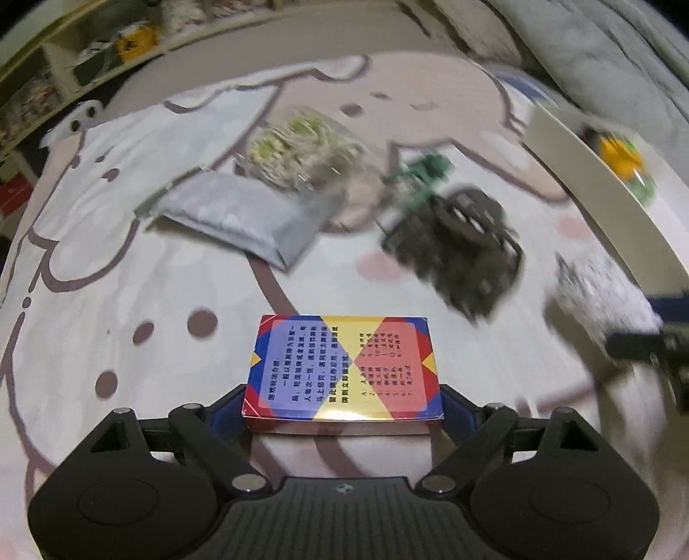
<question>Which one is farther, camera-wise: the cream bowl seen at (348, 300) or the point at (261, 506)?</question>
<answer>No cream bowl in this image</answer>
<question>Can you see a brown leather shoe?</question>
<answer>No</answer>
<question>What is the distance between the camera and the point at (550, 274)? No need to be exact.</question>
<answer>8 inches</answer>
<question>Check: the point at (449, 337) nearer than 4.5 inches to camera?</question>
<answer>No</answer>
